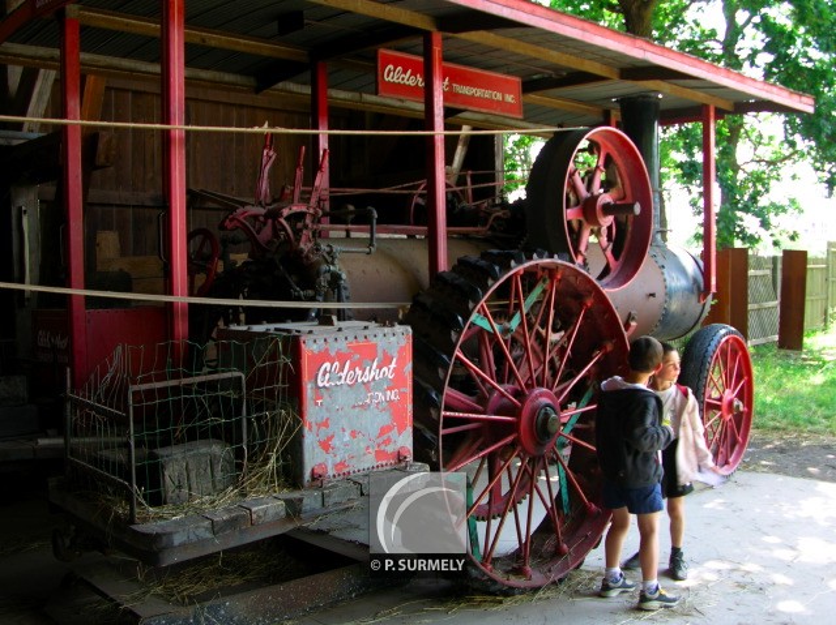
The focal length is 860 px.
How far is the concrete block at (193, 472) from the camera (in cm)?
334.2
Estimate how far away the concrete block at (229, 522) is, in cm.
319.9
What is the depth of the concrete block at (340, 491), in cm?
351.1
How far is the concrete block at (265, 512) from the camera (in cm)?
329.1
